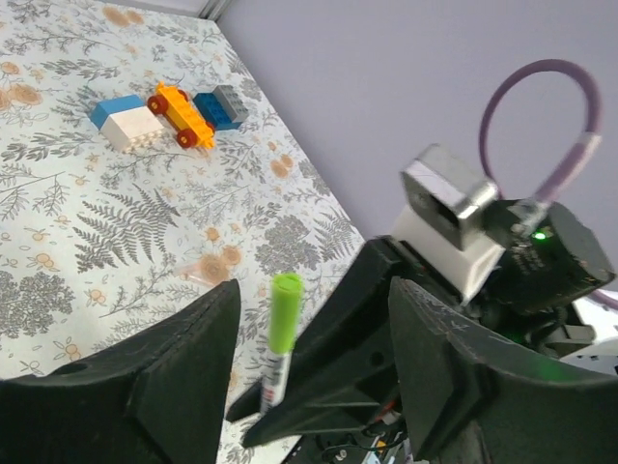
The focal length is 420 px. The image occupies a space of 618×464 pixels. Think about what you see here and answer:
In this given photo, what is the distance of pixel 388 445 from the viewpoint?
1.936 ft

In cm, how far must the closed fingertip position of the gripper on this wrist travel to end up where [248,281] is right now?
44.4

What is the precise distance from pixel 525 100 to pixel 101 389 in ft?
2.47

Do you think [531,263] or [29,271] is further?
[29,271]

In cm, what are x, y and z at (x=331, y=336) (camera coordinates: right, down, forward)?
(1.2, 5.6, 22.3)

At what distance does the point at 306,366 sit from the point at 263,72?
783 millimetres

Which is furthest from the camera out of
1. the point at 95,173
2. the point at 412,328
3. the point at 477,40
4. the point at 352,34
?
the point at 352,34

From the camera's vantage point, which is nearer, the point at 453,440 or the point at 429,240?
the point at 453,440

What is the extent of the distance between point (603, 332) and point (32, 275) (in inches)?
20.15

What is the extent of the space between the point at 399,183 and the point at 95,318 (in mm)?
578

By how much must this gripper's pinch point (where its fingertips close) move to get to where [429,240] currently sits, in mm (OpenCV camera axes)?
(63, -16, 76)

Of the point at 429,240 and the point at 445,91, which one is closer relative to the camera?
the point at 429,240

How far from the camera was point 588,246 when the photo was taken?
24.3cm

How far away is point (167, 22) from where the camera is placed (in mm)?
764

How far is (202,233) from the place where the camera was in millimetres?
569

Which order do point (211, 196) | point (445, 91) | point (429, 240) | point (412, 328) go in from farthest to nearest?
point (445, 91), point (211, 196), point (429, 240), point (412, 328)

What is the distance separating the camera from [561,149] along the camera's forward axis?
655mm

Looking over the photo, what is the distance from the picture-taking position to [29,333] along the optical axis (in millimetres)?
375

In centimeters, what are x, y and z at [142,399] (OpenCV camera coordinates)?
(-2.6, 2.6, 6.4)

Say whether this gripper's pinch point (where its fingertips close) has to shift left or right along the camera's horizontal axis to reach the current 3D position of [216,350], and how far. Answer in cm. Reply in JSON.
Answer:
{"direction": "left", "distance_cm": 2.7}

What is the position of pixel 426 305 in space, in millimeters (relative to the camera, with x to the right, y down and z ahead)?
(31, 20, 109)

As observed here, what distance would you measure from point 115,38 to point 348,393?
66.0 centimetres

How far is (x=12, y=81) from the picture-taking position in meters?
0.49

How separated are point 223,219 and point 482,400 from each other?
0.57 meters

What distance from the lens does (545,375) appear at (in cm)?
6.1

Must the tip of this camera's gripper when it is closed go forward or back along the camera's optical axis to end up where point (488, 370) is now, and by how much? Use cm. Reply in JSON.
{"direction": "back", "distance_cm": 8.4}

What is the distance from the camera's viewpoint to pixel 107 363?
0.239 feet
